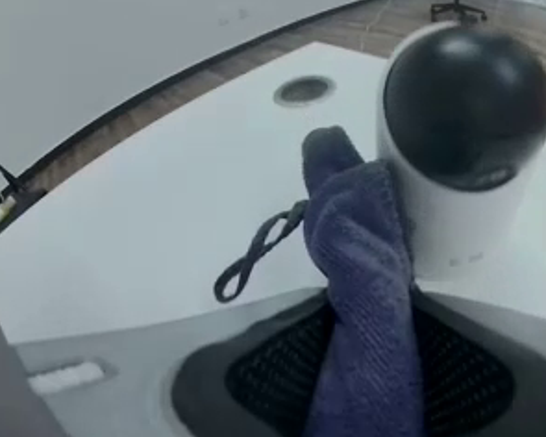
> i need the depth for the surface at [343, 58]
Around 30cm.
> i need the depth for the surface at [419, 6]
Around 231cm.
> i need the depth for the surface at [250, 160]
Around 21cm.
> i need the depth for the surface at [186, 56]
Around 225cm.
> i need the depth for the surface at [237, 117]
Around 25cm.
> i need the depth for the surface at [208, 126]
Around 26cm.
